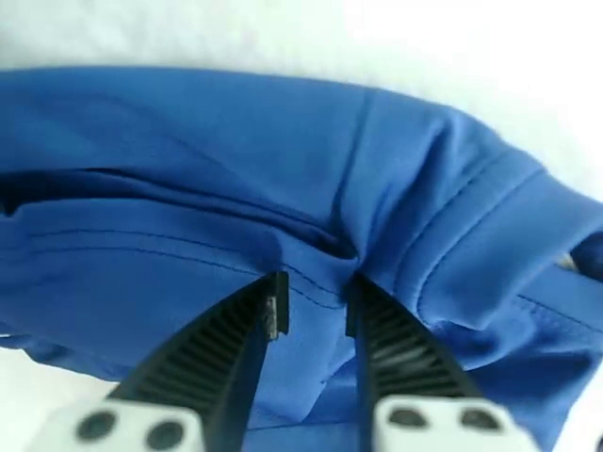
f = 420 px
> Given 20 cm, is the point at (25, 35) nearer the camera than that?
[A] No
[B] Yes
[B]
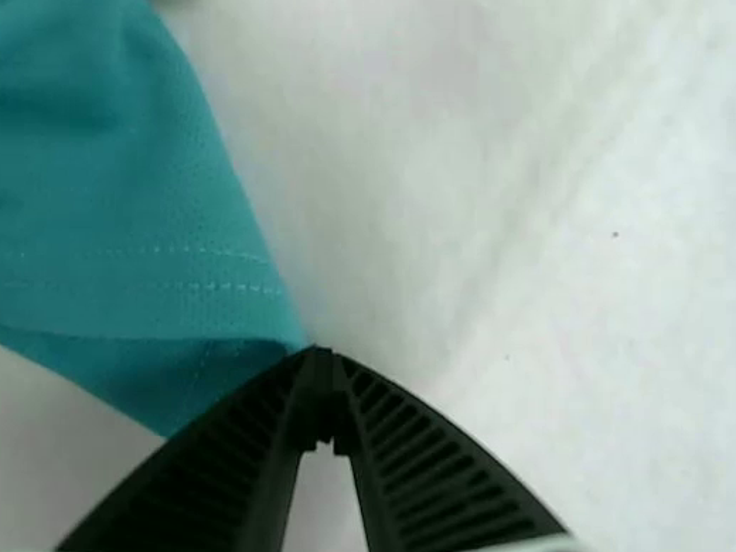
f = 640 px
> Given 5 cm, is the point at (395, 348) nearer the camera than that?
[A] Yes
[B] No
[B]
